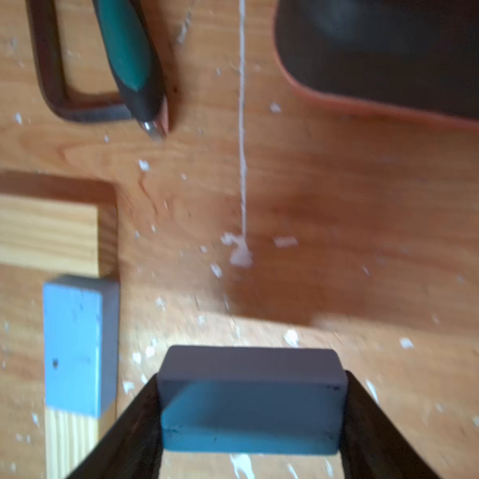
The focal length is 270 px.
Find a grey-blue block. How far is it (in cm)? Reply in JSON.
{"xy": [244, 400], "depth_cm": 8.1}
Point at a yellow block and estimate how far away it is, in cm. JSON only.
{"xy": [50, 235], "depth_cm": 11.8}
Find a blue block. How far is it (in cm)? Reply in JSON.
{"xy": [82, 301], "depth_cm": 12.1}
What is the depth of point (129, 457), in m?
0.066
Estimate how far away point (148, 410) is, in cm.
7.7
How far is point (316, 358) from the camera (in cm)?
8.6
